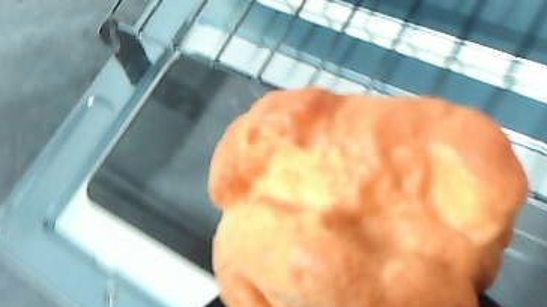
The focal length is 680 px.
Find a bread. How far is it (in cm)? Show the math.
Position in the image: (362, 235)
Endpoints: (223, 297), (479, 295)
Size in the image = sqrt((479 - 223)^2 + (297 - 295)^2) = 256 px
Actual size ≈ 3.8 cm
Distance from the camera = focal length * actual size / size in the image = 680 * 3.8 / 256 = 10.1 cm
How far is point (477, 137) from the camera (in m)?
0.101
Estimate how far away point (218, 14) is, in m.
0.350
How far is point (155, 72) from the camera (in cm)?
34.5
